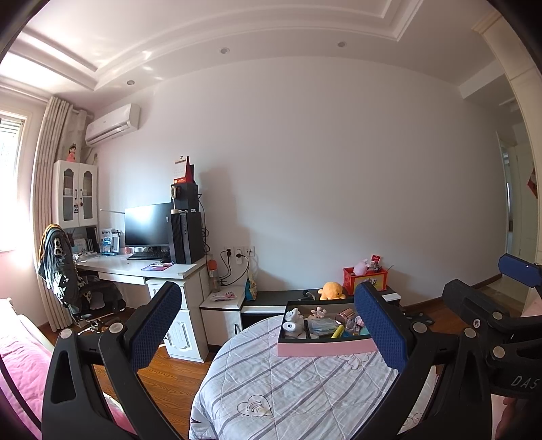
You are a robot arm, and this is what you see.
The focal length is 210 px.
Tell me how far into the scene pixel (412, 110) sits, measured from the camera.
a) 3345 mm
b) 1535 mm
b
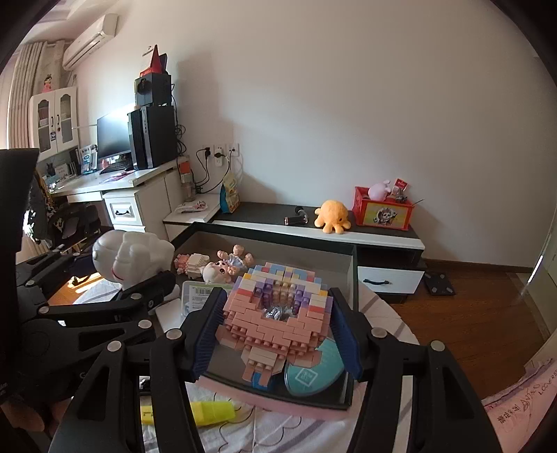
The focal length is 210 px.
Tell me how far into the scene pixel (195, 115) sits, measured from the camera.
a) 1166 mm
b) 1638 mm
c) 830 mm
a
